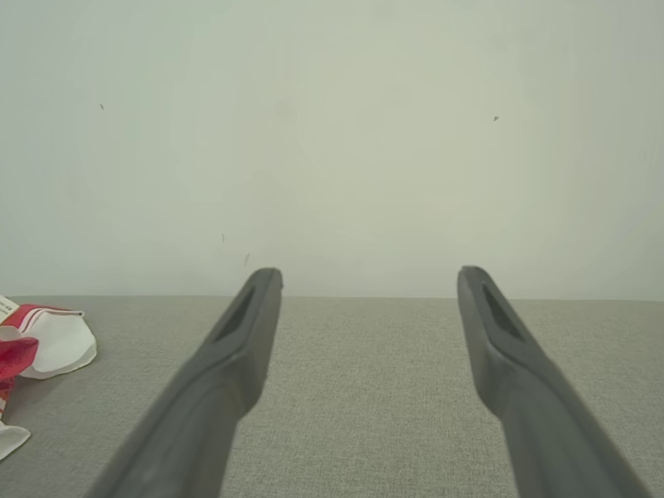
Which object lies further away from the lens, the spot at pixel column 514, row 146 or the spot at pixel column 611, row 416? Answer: The spot at pixel column 514, row 146, by depth.
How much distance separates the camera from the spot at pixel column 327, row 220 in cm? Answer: Maybe 66.3 centimetres.
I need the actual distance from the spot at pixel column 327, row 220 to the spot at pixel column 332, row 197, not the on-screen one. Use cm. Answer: They're about 3.5 centimetres apart.
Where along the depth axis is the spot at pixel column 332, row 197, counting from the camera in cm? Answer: Roughly 65.2 centimetres from the viewpoint.
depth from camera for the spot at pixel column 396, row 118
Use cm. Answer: About 60.5 centimetres from the camera.
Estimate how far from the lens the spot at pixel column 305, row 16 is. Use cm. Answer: 59.8 centimetres.
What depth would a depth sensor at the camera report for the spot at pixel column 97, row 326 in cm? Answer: Roughly 54.0 centimetres.
